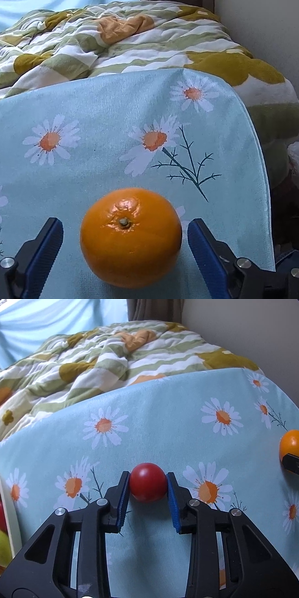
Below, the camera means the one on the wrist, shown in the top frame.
The camera is separated from the spot at 251,235 by 110 millimetres.
Judging by eye, the rumpled quilt @ 90,43 is 575 millimetres from the camera.
The straight-line distance between the spot at 251,235 and the rumpled quilt @ 90,43 is 661 millimetres.
The vector from the orange @ 131,238 to the spot at 59,80 has a length of 490 millimetres.
The spot at 297,182 has a depth from the camera of 479 millimetres.
The orange @ 131,238 sits 87 millimetres from the camera.
Between the spot at 64,48 and the spot at 184,69, the one more in the foreground is the spot at 184,69.
